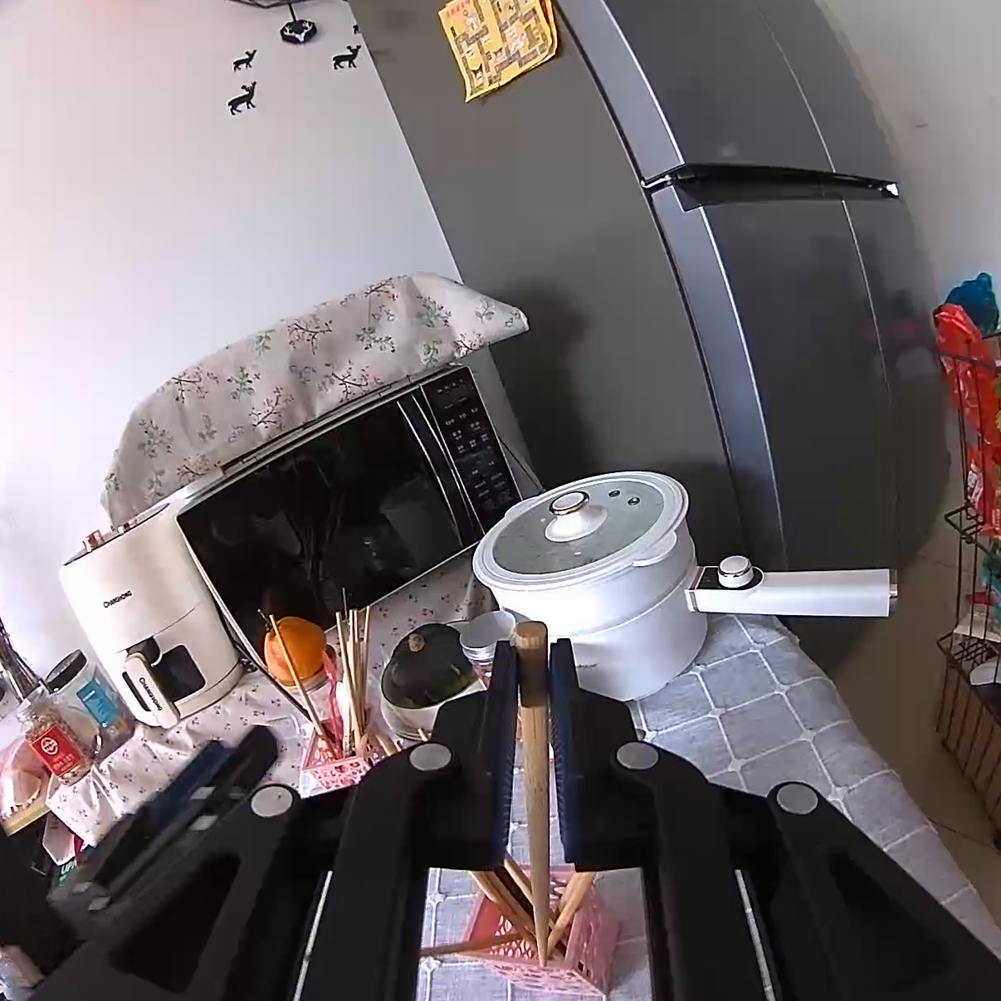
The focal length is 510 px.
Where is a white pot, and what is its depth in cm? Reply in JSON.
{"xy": [596, 558], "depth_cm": 46.9}
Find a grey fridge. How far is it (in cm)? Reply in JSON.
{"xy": [684, 202], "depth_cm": 45.4}
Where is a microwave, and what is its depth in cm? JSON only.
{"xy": [329, 517], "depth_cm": 63.0}
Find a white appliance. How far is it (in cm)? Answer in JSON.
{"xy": [135, 588], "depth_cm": 55.1}
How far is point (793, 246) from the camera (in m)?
0.528
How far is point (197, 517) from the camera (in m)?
0.536
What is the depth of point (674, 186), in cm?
45.1
